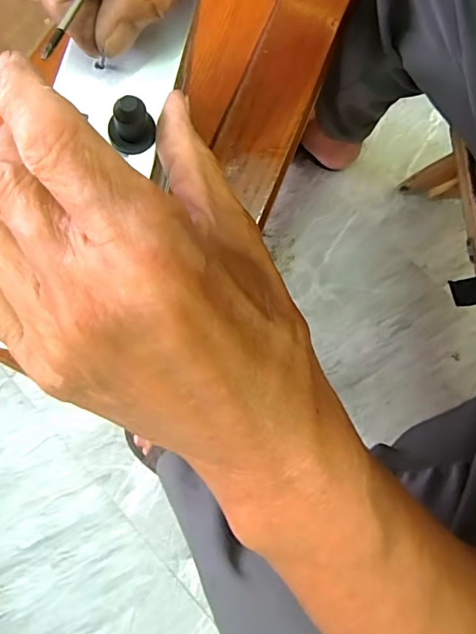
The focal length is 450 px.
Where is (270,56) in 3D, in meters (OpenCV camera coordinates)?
(0.027, -0.216, 0.334)

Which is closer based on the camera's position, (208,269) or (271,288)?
(208,269)

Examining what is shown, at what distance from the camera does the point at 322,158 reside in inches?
28.97

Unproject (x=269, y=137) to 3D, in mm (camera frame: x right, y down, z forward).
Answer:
(25, -144, 334)

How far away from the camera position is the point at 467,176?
1.691 feet

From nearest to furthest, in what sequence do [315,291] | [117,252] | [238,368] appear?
1. [117,252]
2. [238,368]
3. [315,291]

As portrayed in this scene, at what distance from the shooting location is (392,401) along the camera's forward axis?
772mm

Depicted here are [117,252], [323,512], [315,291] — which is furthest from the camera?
[315,291]

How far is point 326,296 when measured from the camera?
76.8 centimetres

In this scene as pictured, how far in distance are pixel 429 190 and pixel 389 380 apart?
31.3 cm

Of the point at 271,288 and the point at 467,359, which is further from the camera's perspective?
the point at 467,359

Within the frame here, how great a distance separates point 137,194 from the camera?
0.118m

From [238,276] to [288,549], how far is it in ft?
0.326

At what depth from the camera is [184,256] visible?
12.1cm

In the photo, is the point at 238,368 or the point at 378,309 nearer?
the point at 238,368

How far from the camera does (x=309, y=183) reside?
76.5cm

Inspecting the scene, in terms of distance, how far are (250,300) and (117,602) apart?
748mm

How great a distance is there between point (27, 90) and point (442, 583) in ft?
0.694

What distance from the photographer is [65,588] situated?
29.30 inches

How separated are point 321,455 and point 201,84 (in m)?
0.294

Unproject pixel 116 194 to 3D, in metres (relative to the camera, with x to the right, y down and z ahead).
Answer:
(-0.033, -0.035, 0.116)

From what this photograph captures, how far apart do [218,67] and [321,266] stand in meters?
0.469

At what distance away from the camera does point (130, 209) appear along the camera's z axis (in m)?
0.116
